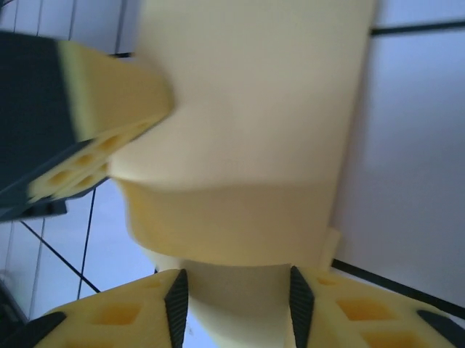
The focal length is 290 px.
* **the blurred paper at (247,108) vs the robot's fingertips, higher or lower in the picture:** Higher.
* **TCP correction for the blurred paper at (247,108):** Right: 4 mm, up: 43 mm.
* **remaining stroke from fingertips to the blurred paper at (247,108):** 58 mm.
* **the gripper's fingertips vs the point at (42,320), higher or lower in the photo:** Higher.
